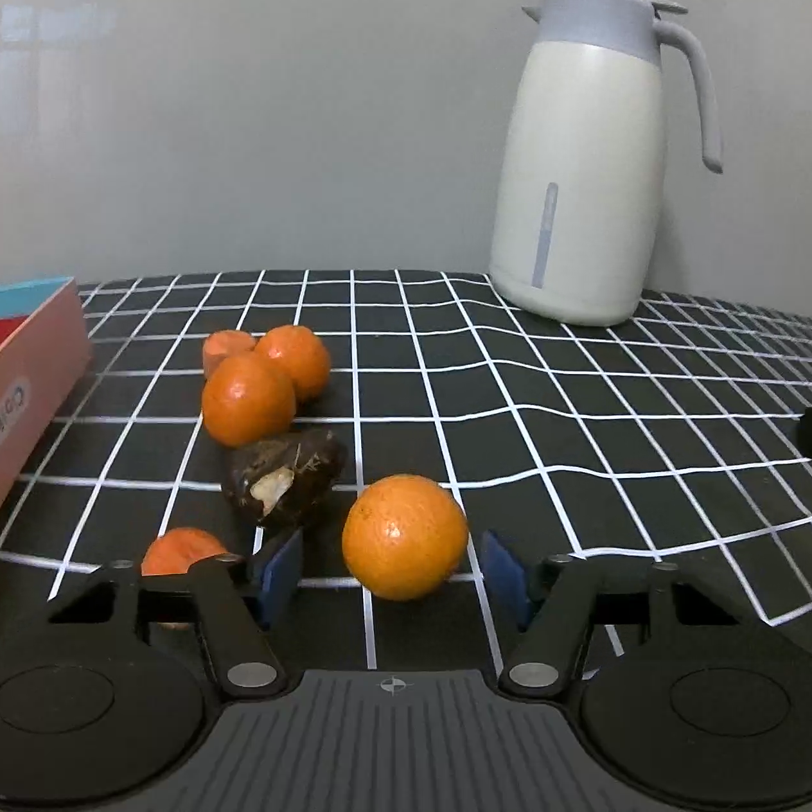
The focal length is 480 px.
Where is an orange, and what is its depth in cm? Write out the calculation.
Pixel: (406, 532)
Opposite edges: (359, 580), (447, 492)
Apparent size = sqrt((447 - 359)**2 + (580 - 492)**2) = 124 px
Actual size ~ 3.8 cm
Distance from the camera = focal length * actual size / apparent size = 480 * 3.8 / 124 = 14.7 cm
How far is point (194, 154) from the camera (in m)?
0.370
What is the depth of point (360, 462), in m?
0.210
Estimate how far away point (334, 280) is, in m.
0.391
